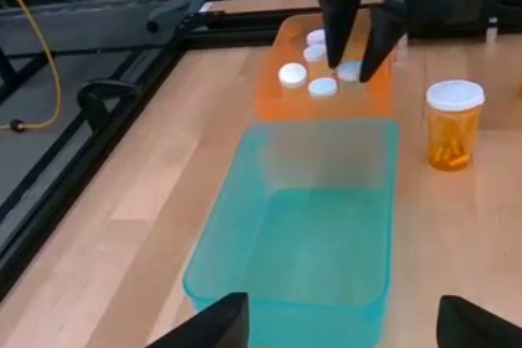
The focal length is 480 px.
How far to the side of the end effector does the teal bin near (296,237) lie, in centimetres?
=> left: 1.7
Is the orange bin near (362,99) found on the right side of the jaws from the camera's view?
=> yes
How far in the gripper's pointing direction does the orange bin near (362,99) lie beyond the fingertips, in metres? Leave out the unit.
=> 0.342
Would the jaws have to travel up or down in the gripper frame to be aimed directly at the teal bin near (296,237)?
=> down
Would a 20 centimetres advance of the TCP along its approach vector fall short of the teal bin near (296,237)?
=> yes
